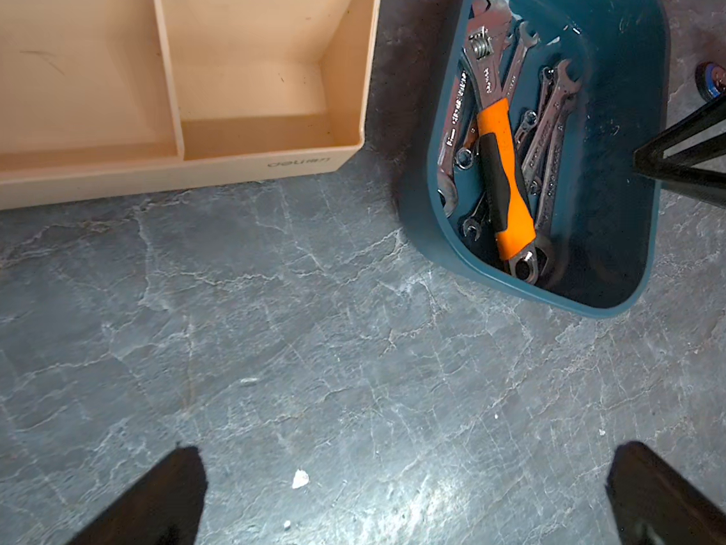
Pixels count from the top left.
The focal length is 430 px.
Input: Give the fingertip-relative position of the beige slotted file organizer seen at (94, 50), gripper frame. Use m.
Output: left by 0.135 m, up by 0.066 m, forward by 0.135 m
